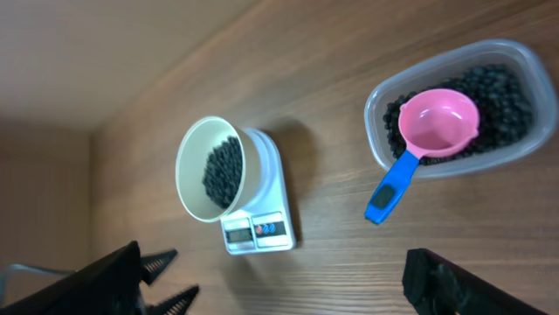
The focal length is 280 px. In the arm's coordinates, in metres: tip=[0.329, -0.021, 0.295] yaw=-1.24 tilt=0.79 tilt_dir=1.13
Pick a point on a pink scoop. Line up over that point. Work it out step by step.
Pink scoop: pixel (439, 115)
Spot straight below the gripper: (426, 204)
Error right in the picture ≈ 0.022 m
Error up in the picture ≈ 0.104 m
Picture right, in the arm's axes = (cos(yaw), sin(yaw)) = (cos(-1.24), sin(-1.24)) = (0.325, -0.946)
Picture up, in the arm's axes = (-sin(yaw), cos(yaw)) = (0.946, 0.325)
Move = error right × picture right + error up × picture up = 0.022 × (0.325, -0.946) + 0.104 × (0.946, 0.325) = (0.106, 0.013) m
Target = tip + move = (0.329, -0.021) + (0.106, 0.013) = (0.435, -0.008) m
Distance to move = √(0.106² + 0.013²) = 0.107 m
Lined up to begin with (within 0.02 m)? 0.107 ≥ 0.02, so no
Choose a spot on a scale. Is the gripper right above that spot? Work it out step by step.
Scale: pixel (257, 227)
Spot straight below the gripper: (426, 204)
Error right in the picture ≈ -0.263 m
Error up in the picture ≈ -0.052 m
Picture right, in the arm's axes = (cos(yaw), sin(yaw)) = (cos(-1.24), sin(-1.24)) = (0.325, -0.946)
Picture up, in the arm's axes = (-sin(yaw), cos(yaw)) = (0.946, 0.325)
Move = error right × picture right + error up × picture up = -0.263 × (0.325, -0.946) + (-0.052) × (0.946, 0.325) = (-0.135, 0.232) m
Target = tip + move = (0.329, -0.021) + (-0.135, 0.232) = (0.194, 0.211) m
Distance to move = √((-0.135)² + 0.232²) = 0.268 m
Lined up (within 0.02 m)? 0.268 ≥ 0.02, so no
